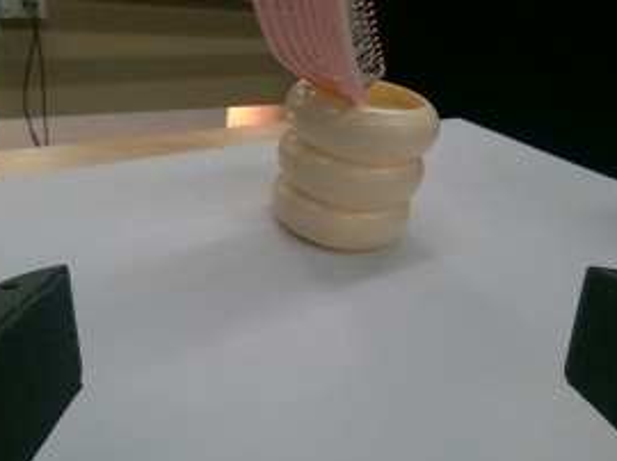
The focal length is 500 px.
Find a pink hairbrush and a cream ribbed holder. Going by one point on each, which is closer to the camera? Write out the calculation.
Pink hairbrush: pixel (318, 30), depth: about 26.6 cm
Cream ribbed holder: pixel (355, 144), depth: about 30.0 cm
Depths: 26.6 < 30.0
Closer: pink hairbrush
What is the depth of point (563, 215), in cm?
45.6
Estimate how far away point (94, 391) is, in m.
0.221
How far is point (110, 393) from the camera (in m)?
0.221
